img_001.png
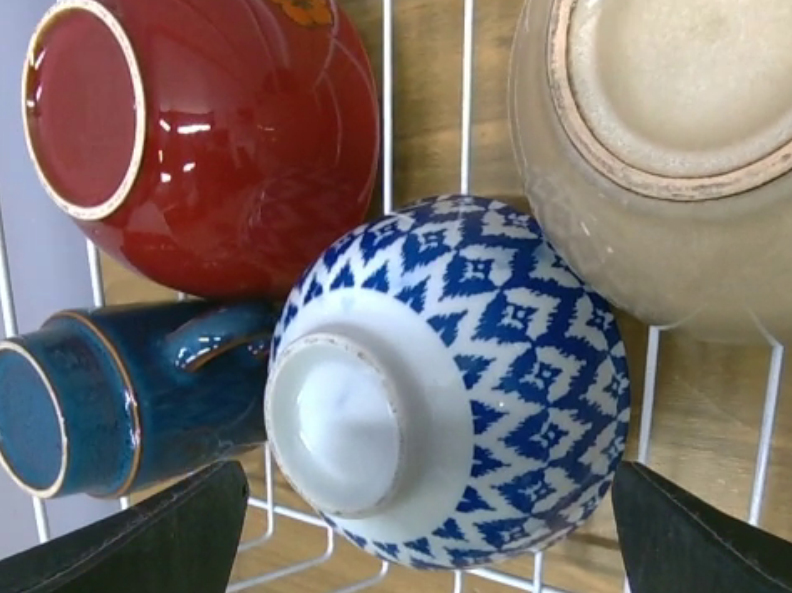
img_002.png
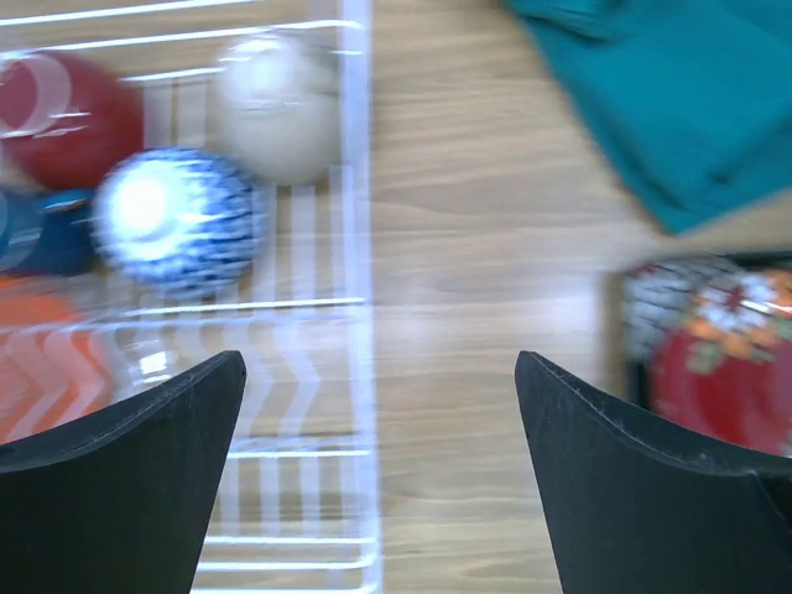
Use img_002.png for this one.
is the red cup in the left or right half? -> left
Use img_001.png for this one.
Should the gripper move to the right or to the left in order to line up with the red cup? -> left
